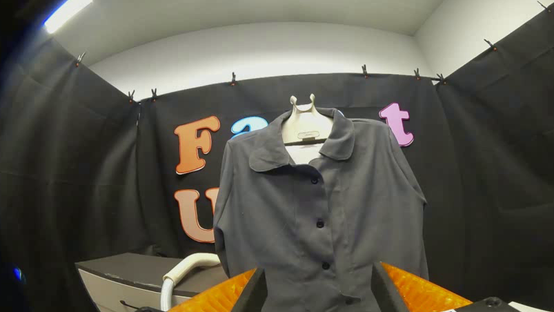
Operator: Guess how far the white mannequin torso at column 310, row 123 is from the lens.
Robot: It's roughly 0.550 m from the lens.
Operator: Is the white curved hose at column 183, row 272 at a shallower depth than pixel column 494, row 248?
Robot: Yes.
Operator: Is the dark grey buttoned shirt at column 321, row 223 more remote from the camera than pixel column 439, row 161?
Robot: No.
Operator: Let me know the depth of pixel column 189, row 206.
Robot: The depth is 1.150 m.
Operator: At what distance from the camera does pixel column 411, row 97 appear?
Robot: I'd say 1.245 m.
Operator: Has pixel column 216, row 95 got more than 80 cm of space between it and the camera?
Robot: Yes.
